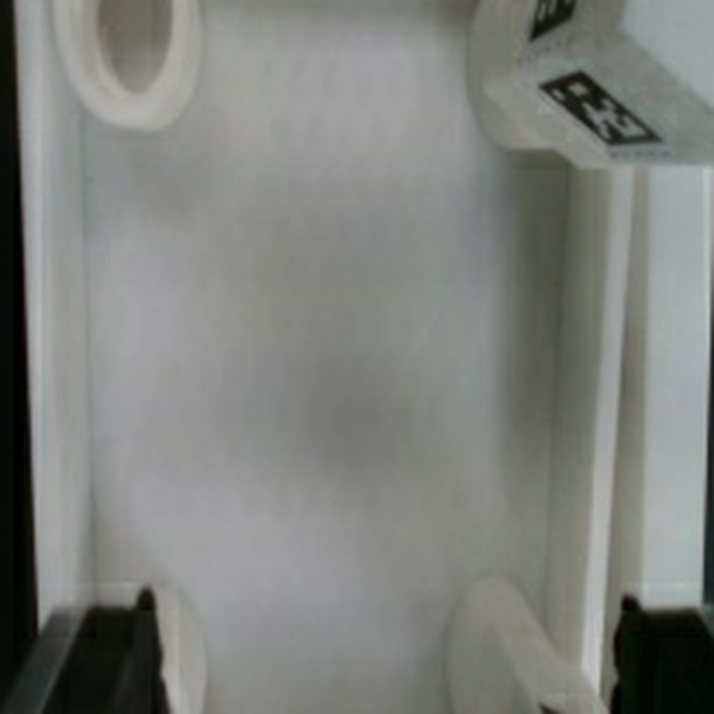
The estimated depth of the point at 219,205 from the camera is 16.6 cm.
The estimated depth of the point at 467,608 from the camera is 18.5 cm.
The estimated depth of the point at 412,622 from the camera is 18.8 cm.
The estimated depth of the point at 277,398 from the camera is 17.4 cm.
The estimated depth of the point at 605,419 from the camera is 16.2 cm.
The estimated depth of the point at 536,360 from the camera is 18.3 cm.
